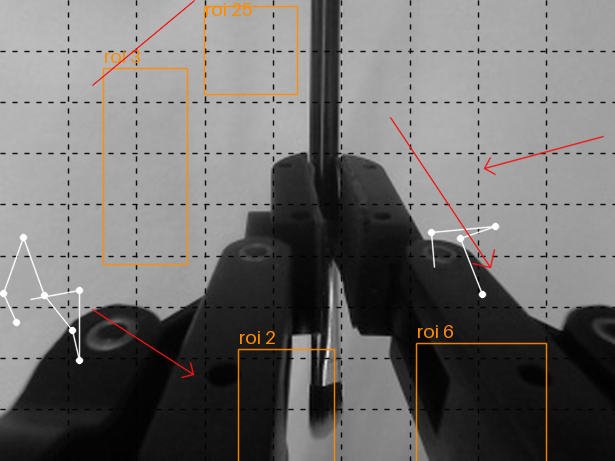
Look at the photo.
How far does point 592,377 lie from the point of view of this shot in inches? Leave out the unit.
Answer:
2.4
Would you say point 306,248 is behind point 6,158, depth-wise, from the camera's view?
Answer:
No
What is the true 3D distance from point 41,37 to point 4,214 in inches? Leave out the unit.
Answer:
3.6
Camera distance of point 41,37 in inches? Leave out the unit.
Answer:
8.0
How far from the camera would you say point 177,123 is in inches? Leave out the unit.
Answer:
7.6
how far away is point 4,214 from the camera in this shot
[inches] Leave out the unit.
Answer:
7.4
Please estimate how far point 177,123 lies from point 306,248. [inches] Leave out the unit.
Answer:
5.2
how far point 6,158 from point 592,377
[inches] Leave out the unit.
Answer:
9.1
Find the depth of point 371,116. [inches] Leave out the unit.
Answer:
7.4
